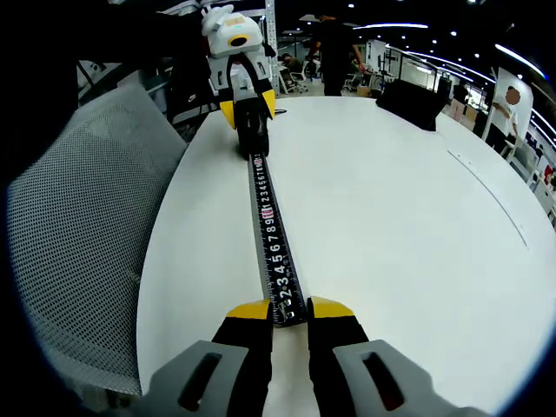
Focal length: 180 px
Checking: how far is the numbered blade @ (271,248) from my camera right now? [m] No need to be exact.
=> Around 0.15 meters.
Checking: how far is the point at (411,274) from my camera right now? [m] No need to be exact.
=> Around 0.13 meters.
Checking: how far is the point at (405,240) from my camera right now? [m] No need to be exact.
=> Around 0.16 meters.
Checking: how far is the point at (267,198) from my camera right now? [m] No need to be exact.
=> Around 0.19 meters.
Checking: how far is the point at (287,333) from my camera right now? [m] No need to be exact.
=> Around 0.11 meters.
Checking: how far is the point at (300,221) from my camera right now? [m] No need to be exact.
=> Around 0.18 meters.
